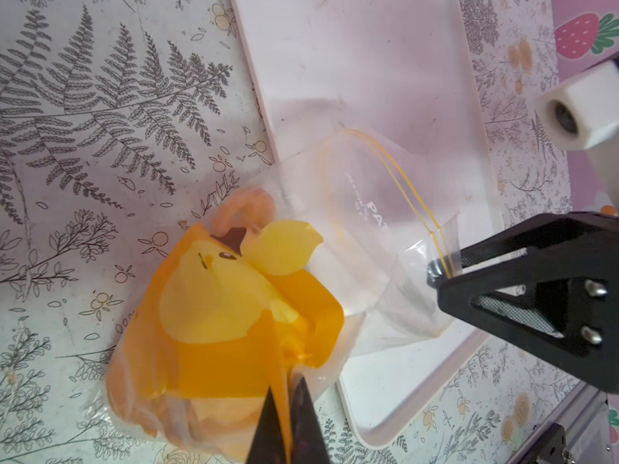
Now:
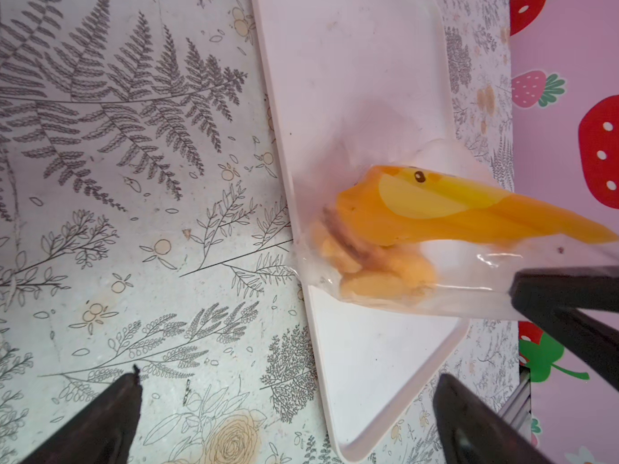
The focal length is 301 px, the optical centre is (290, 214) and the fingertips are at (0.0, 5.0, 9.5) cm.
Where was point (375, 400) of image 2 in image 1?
[400, 385]
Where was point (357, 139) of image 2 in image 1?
[358, 118]
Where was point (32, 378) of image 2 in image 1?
[51, 358]
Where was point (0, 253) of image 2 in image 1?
[15, 251]
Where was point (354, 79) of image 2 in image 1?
[351, 56]
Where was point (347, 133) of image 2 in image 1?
[346, 112]
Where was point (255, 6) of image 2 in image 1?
out of view
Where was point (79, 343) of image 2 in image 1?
[90, 328]
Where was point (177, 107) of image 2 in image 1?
[163, 107]
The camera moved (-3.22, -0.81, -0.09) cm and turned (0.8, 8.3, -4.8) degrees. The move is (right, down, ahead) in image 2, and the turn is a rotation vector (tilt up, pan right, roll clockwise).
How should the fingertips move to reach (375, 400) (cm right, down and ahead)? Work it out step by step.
Same point in image 1: (400, 385)
Lens distortion: small
Corrected for the turn = (400, 385) rotated by (-0.8, -8.3, 4.8) degrees = (339, 391)
Shift in x = 339 − 375 = -36 px
Pixels from centre = 339 − 290 = 49 px
Depth = (focal length × move right − pixels from centre × move ahead) / shift = (301 × (-3.22) − 49 × (-0.09)) / (-36) = (-969.22 − (-4.41)) / (-36) = -964.81 / (-36) = 26.8 cm
Right of the camera ≈ 7.6 cm
Down from the camera ≈ 15.6 cm
Offset = (right, down, depth) − fingertips = (7.6, 15.6, 26.8) − (0.0, 5.0, 9.5) = (7.6, 10.6, 17.3) cm
Would closing now pinch that exact spot? no
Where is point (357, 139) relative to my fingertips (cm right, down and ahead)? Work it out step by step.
Same point in image 1: (358, 118)
Lens distortion: small
Corrected for the turn = (358, 118) rotated by (-0.8, -8.3, 4.8) degrees = (321, 129)
Shift in x = 321 − 357 = -36 px
Pixels from centre = 321 − 290 = 31 px
Depth = (focal length × move right − pixels from centre × move ahead) / shift = (301 × (-3.22) − 31 × (-0.09)) / (-36) = (-969.22 − (-2.79)) / (-36) = -966.43 / (-36) = 26.8 cm
Right of the camera ≈ 5.9 cm
Down from the camera ≈ -6.2 cm
Offset = (right, down, depth) − fingertips = (5.9, -6.2, 26.8) − (0.0, 5.0, 9.5) = (5.9, -11.2, 17.3) cm
Would closing now pinch that exact spot? no
